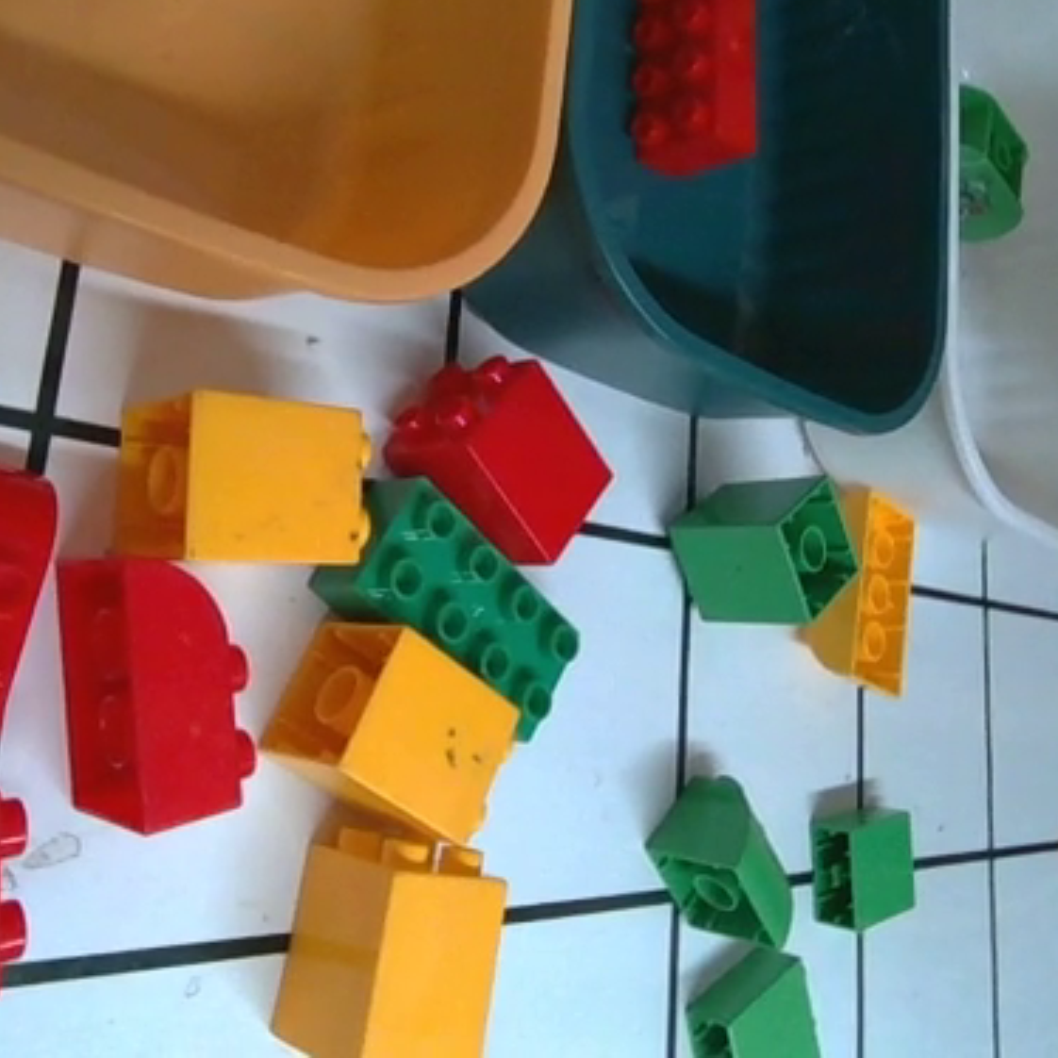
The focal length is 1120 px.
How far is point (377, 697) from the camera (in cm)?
22.5
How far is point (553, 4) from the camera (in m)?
0.235
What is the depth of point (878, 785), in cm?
40.0
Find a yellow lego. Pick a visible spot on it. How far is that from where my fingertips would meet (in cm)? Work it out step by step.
Where the fingertips would meet: pixel (517, 793), depth ≈ 9.4 cm
Yellow lego: pixel (383, 719), depth ≈ 22.5 cm
Ahead = object depth - fingertip depth = 22.5 - 9.4 = 13.1 cm
Right of the fingertips ≈ -2.5 cm
Down from the fingertips ≈ 3.3 cm
Total distance = √(ahead² + right² + down²) = √(13.1² + (-2.5)² + 3.3²) = 13.7 cm
